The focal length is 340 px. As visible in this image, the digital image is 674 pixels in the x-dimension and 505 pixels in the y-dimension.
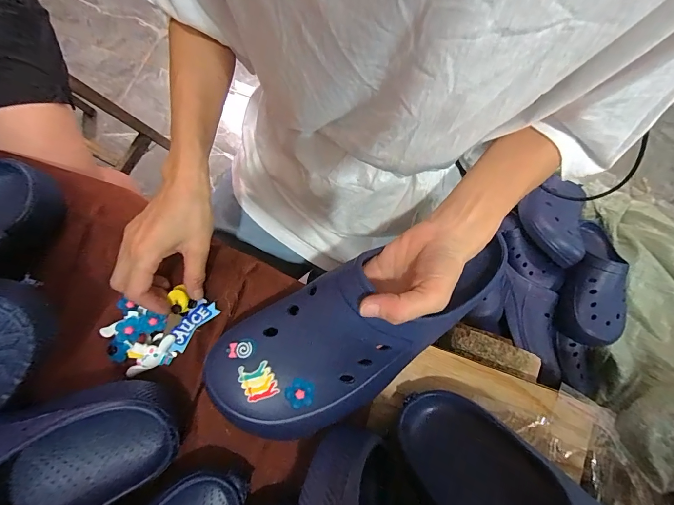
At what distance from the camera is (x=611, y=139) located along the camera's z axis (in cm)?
28.9

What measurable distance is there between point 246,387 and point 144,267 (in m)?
0.139

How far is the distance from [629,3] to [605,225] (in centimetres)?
75.2

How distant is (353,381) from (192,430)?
18.0 cm

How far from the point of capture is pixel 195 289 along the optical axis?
0.352m

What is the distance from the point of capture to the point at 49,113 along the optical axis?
1.720 ft

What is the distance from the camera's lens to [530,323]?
0.691m

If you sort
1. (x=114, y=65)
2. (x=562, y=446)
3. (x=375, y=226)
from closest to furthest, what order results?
(x=562, y=446)
(x=375, y=226)
(x=114, y=65)

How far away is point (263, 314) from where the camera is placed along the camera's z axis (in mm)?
309

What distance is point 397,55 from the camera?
23.0cm

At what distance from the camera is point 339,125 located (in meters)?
0.345

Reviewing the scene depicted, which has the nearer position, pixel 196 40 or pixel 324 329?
pixel 324 329

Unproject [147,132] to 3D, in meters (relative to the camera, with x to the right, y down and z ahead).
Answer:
(-0.505, -0.319, 0.914)

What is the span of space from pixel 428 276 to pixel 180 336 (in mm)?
262

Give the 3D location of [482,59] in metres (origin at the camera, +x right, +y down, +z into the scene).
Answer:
(0.089, -0.119, 0.212)

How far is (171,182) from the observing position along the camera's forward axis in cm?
32.1

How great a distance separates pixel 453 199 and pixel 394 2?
164 millimetres

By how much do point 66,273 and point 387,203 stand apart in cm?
37.0

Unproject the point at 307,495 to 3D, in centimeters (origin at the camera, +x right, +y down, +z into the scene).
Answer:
(-2.1, 17.7, 25.0)

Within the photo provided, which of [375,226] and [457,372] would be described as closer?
[457,372]

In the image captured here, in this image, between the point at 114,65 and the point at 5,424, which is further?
the point at 114,65

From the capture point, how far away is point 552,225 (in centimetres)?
70.4

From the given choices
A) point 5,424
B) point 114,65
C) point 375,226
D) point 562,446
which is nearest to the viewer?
point 5,424
